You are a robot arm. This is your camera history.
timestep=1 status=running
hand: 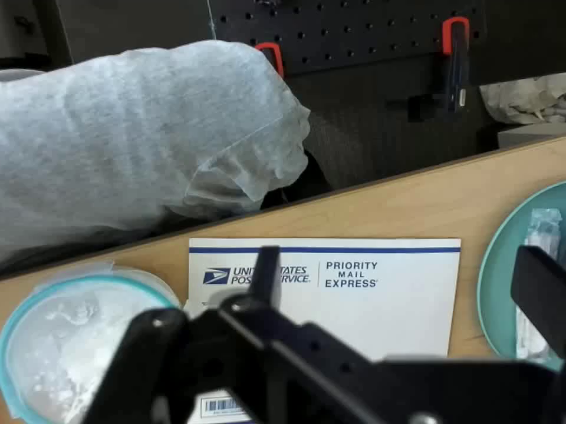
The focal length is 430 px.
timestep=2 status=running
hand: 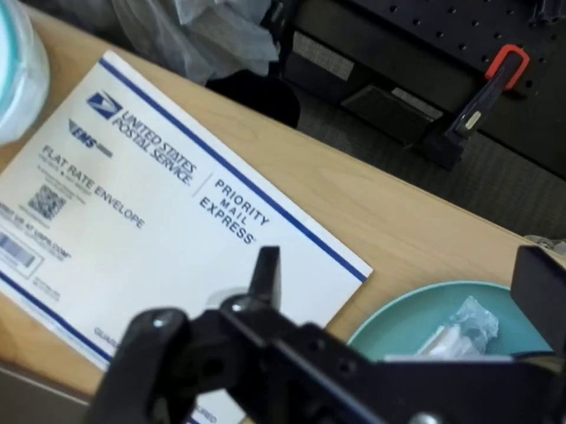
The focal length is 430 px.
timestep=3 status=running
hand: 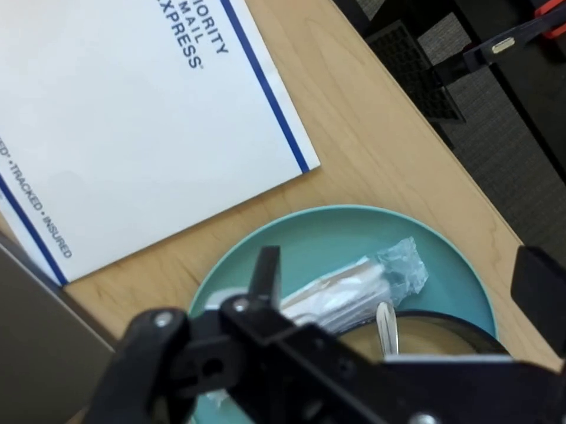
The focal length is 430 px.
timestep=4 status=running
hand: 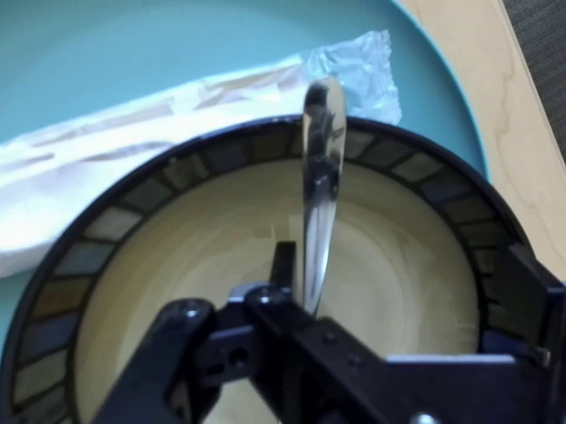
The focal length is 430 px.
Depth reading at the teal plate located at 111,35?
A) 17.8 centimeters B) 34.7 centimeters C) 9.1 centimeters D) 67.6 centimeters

A

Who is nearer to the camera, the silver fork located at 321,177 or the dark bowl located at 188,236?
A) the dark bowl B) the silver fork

B

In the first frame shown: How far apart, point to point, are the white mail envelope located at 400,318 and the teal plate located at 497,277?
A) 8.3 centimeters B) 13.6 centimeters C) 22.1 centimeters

B

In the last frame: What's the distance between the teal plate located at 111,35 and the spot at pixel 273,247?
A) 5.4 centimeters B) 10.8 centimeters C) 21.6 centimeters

B

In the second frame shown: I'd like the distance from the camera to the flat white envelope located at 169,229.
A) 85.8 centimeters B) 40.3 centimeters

B

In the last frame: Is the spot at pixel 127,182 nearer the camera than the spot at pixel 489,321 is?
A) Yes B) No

A

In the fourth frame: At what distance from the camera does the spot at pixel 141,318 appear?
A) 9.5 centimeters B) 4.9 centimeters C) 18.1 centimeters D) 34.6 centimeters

C

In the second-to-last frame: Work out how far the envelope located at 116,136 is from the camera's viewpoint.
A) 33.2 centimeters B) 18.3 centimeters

A

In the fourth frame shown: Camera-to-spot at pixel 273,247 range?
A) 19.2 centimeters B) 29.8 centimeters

A

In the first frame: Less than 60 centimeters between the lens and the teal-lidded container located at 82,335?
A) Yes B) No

A

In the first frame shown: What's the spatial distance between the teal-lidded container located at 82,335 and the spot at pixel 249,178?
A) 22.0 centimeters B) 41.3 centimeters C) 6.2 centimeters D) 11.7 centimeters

A

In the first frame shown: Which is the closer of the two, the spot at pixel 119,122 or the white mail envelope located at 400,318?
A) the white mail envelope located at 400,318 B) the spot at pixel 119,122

B

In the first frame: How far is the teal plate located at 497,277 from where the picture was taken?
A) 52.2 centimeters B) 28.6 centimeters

A

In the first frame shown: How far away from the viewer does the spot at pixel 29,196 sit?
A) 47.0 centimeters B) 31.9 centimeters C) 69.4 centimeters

B

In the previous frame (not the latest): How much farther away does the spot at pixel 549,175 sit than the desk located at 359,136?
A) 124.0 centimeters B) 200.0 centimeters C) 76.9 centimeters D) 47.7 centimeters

C

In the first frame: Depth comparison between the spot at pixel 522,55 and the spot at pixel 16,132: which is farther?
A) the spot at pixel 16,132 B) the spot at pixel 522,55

B

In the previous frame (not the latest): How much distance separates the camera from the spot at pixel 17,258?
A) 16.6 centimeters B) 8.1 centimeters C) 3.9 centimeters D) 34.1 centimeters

D

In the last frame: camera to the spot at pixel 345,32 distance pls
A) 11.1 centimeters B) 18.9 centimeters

B

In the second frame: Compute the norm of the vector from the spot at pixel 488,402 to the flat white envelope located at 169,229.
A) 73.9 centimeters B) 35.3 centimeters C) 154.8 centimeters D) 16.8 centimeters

B

